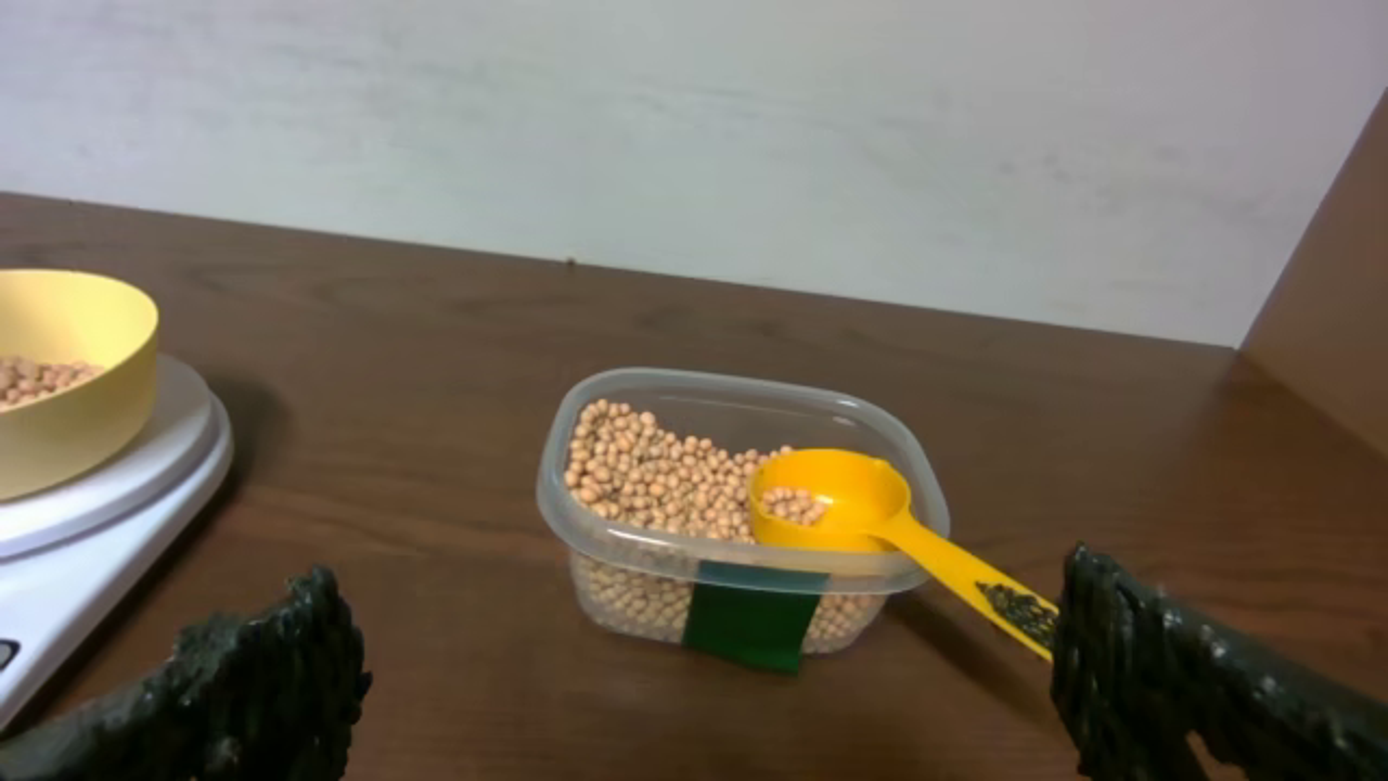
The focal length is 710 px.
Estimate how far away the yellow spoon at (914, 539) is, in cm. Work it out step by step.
Real size ≈ 11.3 cm
Opposite edges: (756, 475), (1021, 583)
Apparent size = √((1021 - 756)² + (583 - 475)²) = 286 px
Distance from the camera = focal length · real size / apparent size = 710 · 11.3 / 286 = 28.1 cm
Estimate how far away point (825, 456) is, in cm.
31.2
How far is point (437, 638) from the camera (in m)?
0.276
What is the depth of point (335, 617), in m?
0.092
